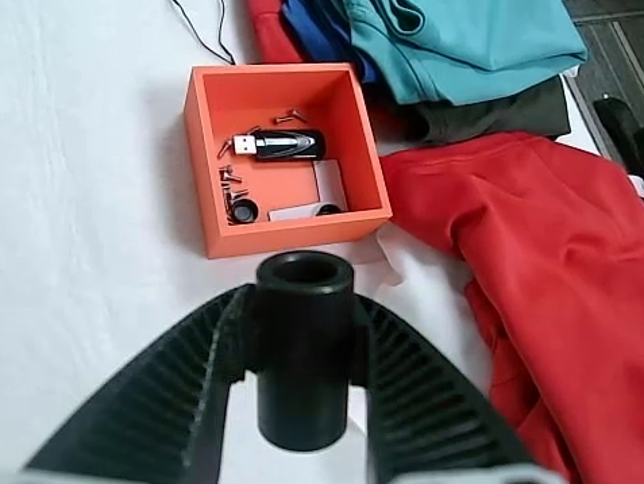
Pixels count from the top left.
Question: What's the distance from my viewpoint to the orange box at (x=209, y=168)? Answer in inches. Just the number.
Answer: 12.7

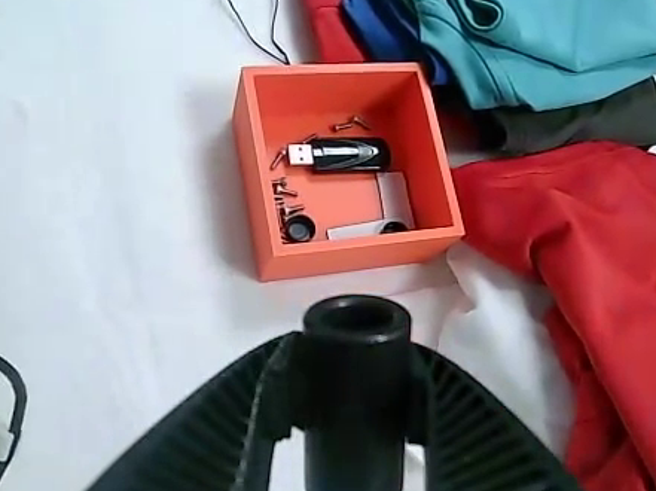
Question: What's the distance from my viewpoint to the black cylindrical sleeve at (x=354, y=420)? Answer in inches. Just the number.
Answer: 5.2

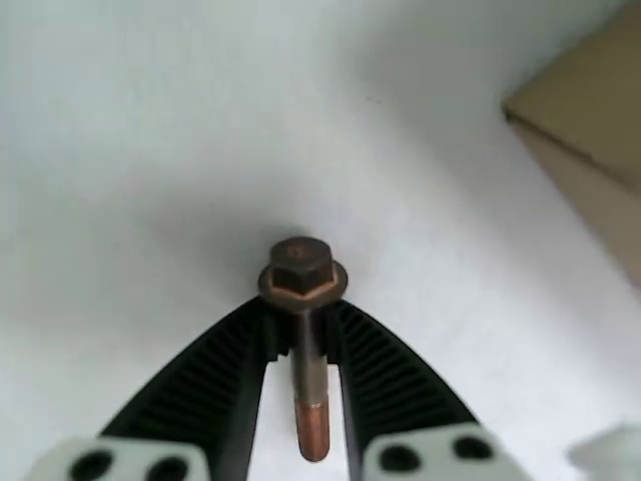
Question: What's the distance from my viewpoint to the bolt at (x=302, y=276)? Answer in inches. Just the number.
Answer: 4.4

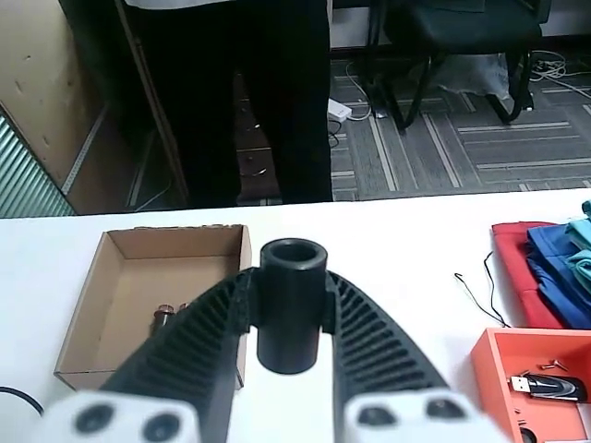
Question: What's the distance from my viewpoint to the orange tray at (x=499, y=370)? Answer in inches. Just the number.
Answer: 12.9

